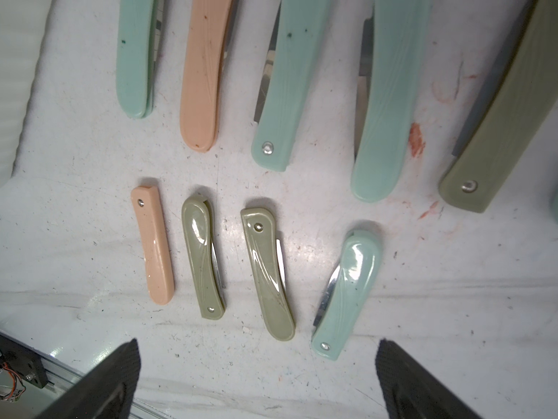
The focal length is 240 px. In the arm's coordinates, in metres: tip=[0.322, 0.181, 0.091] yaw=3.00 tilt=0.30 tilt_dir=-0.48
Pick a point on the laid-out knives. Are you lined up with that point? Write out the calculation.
Laid-out knives: at (272, 271)
Spot straight below the gripper: (290, 255)
Error right in the picture ≈ -0.010 m
Error up in the picture ≈ -0.008 m
Picture right, in the arm's axes = (cos(yaw), sin(yaw)) = (cos(3.00), sin(3.00)) = (-0.990, 0.141)
Picture up, in the arm's axes = (-sin(yaw), cos(yaw)) = (-0.141, -0.990)
Move = error right × picture right + error up × picture up = -0.010 × (-0.990, 0.141) + (-0.008) × (-0.141, -0.990) = (0.011, 0.007) m
Target = tip + move = (0.322, 0.181) + (0.011, 0.007) = (0.333, 0.188) m
Length of the move = √(0.011² + 0.007²) = 0.013 m
Lined up (within 0.02 m)? 0.013 < 0.02, so yes
